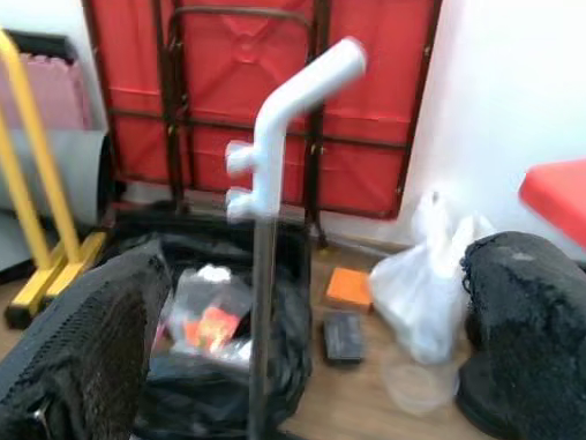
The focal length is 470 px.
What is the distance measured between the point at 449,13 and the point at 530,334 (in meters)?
1.13

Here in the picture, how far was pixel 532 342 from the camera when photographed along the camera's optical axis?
8.0cm

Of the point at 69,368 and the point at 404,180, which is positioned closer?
the point at 69,368

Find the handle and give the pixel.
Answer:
(275, 118)

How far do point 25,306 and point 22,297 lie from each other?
37 millimetres

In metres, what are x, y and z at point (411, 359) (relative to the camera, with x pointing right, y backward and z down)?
(0.284, -1.163, 0.337)

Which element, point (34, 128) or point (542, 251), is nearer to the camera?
point (542, 251)

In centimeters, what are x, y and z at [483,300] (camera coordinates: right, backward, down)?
(3.8, -9.5, 1.6)

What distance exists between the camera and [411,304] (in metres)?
1.18

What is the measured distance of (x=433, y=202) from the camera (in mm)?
1248

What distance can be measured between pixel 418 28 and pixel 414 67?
8.6 centimetres

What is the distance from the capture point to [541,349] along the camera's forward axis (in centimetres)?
7.8

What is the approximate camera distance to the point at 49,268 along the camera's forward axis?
4.271 feet

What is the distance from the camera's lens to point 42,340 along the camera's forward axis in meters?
0.07

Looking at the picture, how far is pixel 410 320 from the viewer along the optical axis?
3.840 ft

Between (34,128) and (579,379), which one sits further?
(34,128)

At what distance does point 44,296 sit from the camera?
1.24 metres

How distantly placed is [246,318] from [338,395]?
28.1 centimetres
